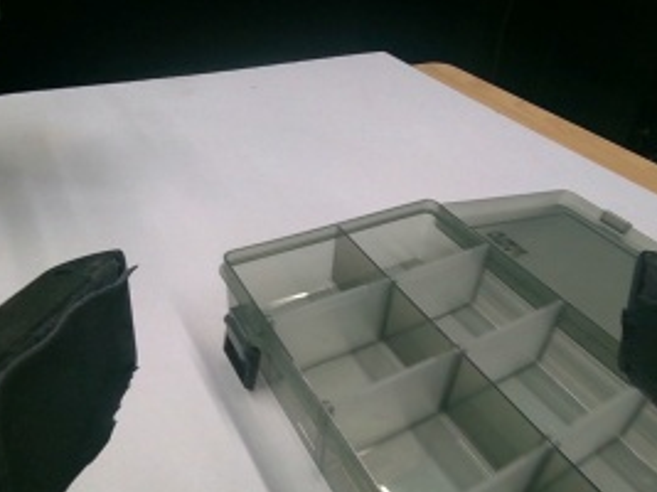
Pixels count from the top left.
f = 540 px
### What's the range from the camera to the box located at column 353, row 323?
roughly 24.8 cm

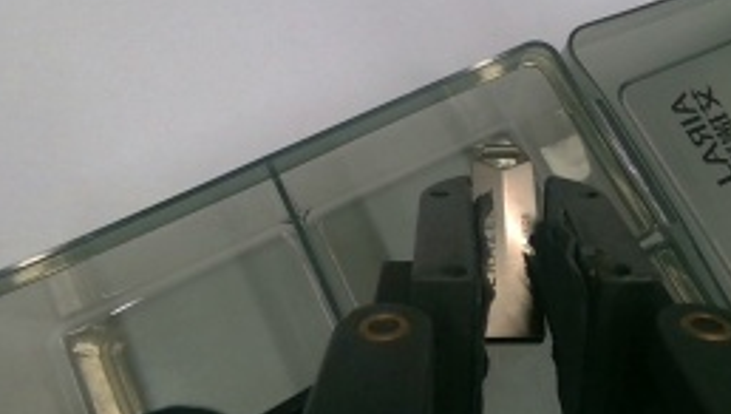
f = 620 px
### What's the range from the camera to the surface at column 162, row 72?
roughly 17.6 cm

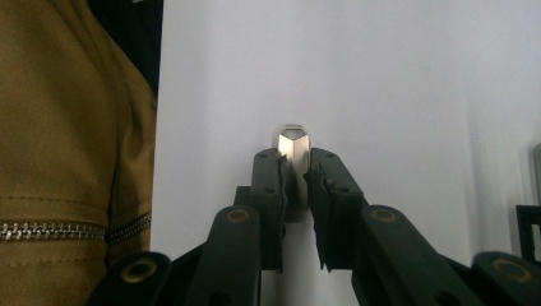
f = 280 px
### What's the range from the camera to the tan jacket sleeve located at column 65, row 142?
roughly 11.8 cm

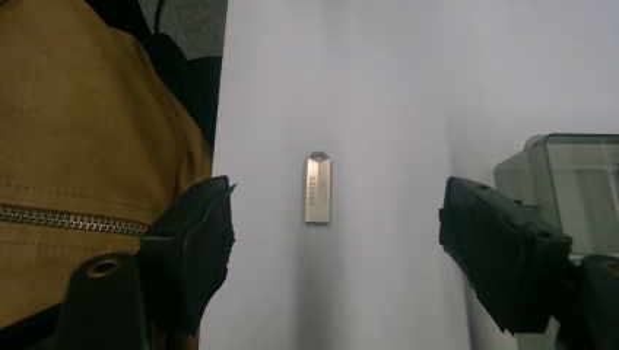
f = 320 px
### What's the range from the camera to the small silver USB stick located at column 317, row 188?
roughly 16.7 cm

